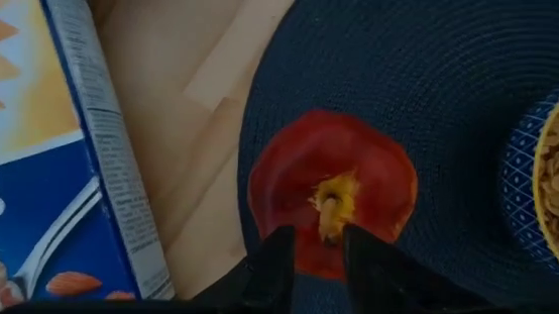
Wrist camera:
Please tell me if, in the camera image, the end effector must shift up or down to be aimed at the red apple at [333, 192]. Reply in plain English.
Up from the camera's view.
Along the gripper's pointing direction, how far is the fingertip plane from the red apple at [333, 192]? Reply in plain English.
1.8 centimeters or so.
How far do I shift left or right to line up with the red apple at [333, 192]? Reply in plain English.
It comes to 0.4 centimeters right.
